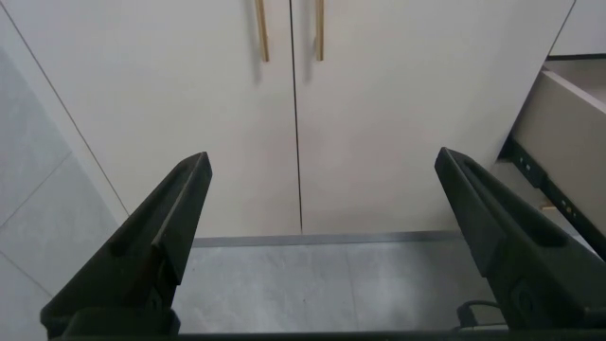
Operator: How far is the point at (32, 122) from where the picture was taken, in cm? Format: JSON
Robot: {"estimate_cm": 49.3}
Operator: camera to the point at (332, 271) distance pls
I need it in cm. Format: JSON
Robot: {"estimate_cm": 79.1}
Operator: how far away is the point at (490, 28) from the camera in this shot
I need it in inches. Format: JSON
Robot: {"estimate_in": 17.7}
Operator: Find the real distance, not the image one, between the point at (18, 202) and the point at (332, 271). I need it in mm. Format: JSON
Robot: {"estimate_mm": 648}
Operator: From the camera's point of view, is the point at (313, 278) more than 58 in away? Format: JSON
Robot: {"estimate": false}
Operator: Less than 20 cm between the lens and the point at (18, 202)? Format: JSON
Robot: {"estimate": false}
